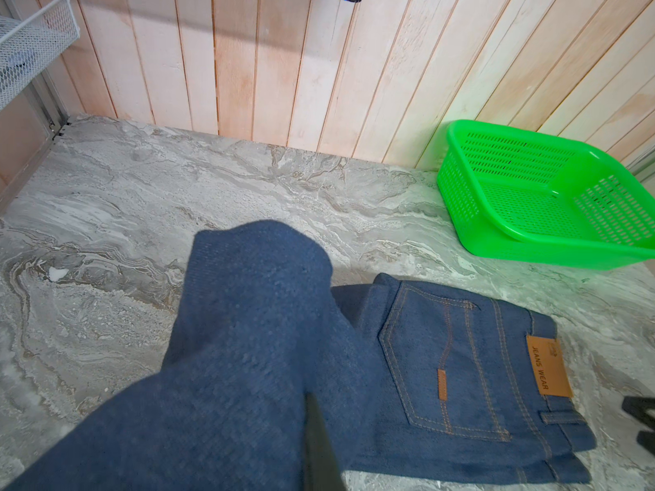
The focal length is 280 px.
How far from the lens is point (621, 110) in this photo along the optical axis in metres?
0.60

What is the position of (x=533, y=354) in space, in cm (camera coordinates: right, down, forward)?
(27.1, 13.7, 40.0)

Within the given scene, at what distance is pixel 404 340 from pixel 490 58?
0.46 meters

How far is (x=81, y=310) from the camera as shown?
285 mm

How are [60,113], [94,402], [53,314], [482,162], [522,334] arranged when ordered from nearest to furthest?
[94,402] → [53,314] → [522,334] → [60,113] → [482,162]

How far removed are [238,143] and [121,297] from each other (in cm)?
32.4

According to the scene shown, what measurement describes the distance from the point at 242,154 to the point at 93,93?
27.5 centimetres

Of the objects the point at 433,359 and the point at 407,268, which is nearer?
the point at 433,359

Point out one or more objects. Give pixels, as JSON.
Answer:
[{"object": "green plastic basket", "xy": [548, 251]}, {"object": "bunched trouser leg", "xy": [250, 340]}]

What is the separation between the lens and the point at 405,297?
0.37 metres

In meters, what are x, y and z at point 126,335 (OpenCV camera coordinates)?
(-0.229, 0.096, 0.285)

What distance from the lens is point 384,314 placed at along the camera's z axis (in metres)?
0.35

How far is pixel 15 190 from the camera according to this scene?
33.9 cm

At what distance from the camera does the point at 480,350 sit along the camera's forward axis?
379 millimetres

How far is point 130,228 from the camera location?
357 millimetres

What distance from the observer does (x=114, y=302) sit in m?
0.30

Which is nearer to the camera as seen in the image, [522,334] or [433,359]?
[433,359]

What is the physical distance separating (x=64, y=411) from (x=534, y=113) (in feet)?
2.71
